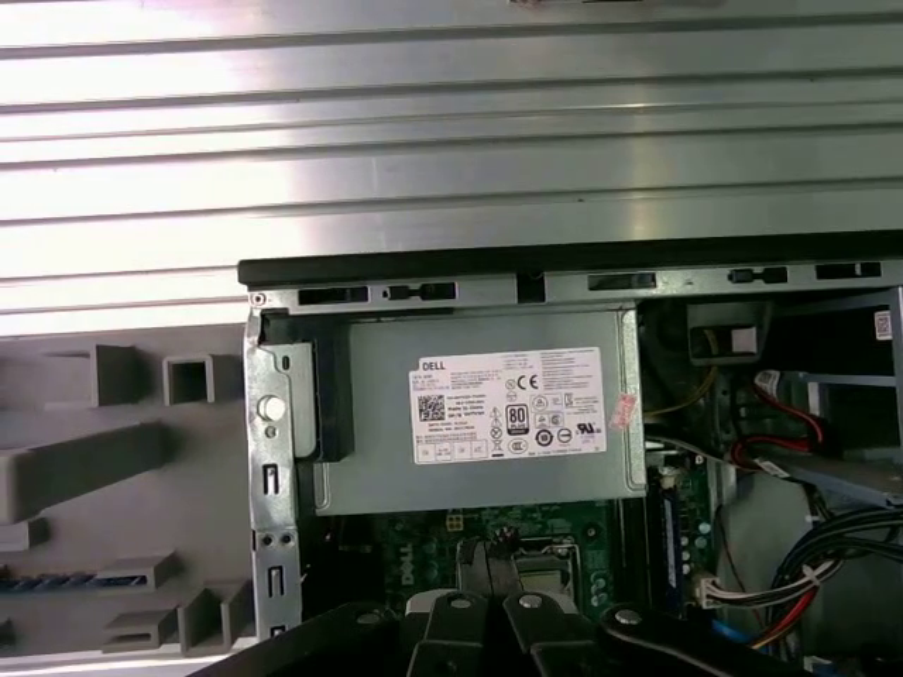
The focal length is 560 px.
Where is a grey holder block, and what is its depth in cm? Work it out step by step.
Pixel: (138, 631)
Endpoints: (137, 613), (141, 649)
Span in the image = √((141 − 137)² + (649 − 613)²) = 36 px
Real span ≈ 2.2 cm
Depth = focal length × real span / span in the image = 560 × 2.2 / 36 = 34.2 cm
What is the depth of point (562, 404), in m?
0.225
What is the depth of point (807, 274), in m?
0.219
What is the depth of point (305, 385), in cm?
21.0
